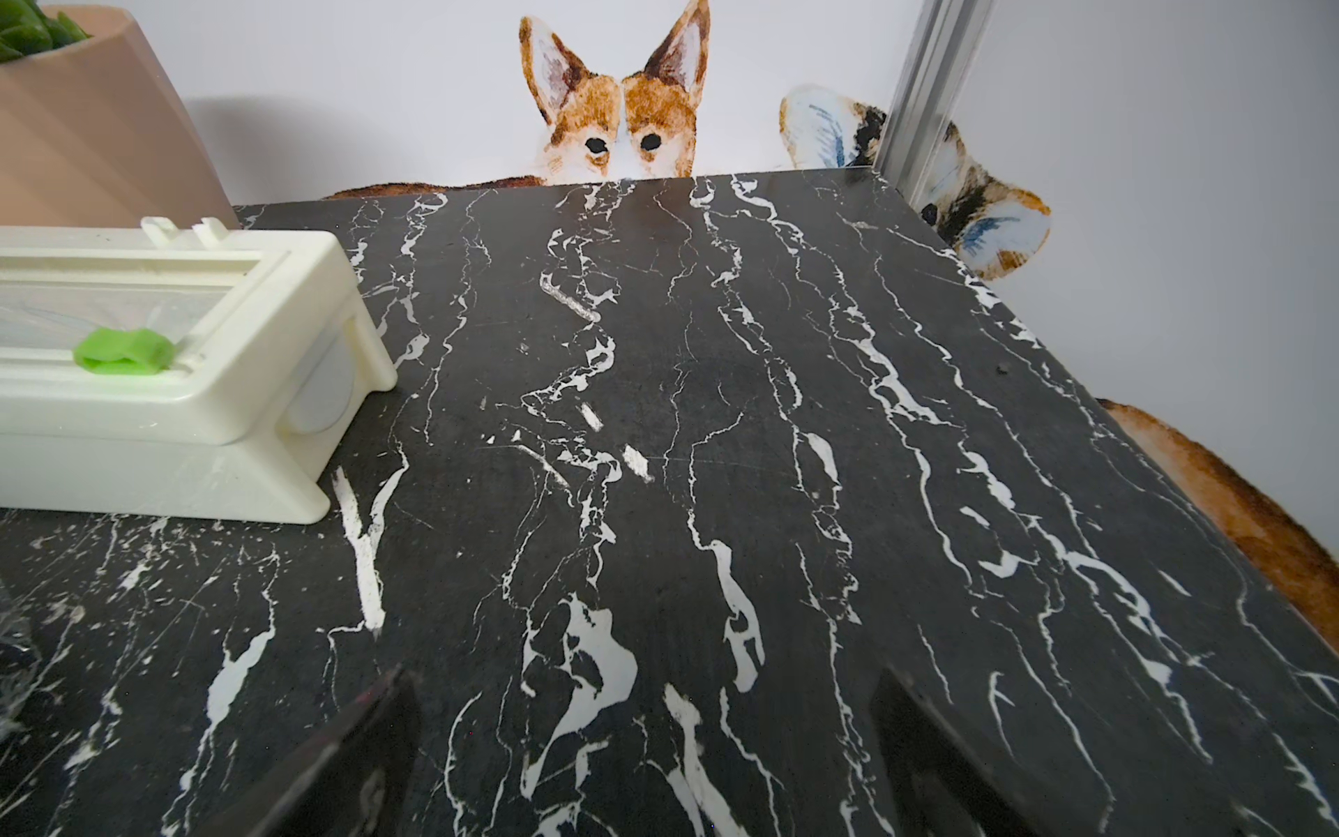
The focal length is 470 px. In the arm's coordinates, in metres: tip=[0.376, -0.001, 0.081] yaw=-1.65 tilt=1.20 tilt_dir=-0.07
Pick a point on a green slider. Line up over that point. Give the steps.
Green slider: at (114, 353)
Going straight down, the gripper lands at: (652, 760)
Error right in the image ~ -0.154 m
Error up in the image ~ 0.076 m
Image right, in the arm's axes = (cos(yaw), sin(yaw)) = (cos(-1.65), sin(-1.65)) = (-0.079, -0.997)
Image up, in the arm's axes = (-sin(yaw), cos(yaw)) = (0.997, -0.079)
Move = error right * image right + error up * image up = -0.154 * (-0.079, -0.997) + 0.076 * (0.997, -0.079) = (0.088, 0.148) m
Goal = tip + move = (0.376, -0.001) + (0.088, 0.148) = (0.464, 0.147) m
Length of the move = sqrt(0.088**2 + 0.148**2) = 0.172 m
Lined up before the move (within 0.02 m)? 0.172 >= 0.02, so no
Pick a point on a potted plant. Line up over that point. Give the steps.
Potted plant: at (104, 161)
Going straight down, the gripper lands at: (652, 760)
Error right in the image ~ -0.261 m
Error up in the image ~ 0.206 m
Image right, in the arm's axes = (cos(yaw), sin(yaw)) = (cos(-1.65), sin(-1.65)) = (-0.079, -0.997)
Image up, in the arm's axes = (-sin(yaw), cos(yaw)) = (0.997, -0.079)
Move = error right * image right + error up * image up = -0.261 * (-0.079, -0.997) + 0.206 * (0.997, -0.079) = (0.226, 0.244) m
Goal = tip + move = (0.376, -0.001) + (0.226, 0.244) = (0.602, 0.243) m
Length of the move = sqrt(0.226**2 + 0.244**2) = 0.333 m
Lined up before the move (within 0.02 m)? 0.333 >= 0.02, so no
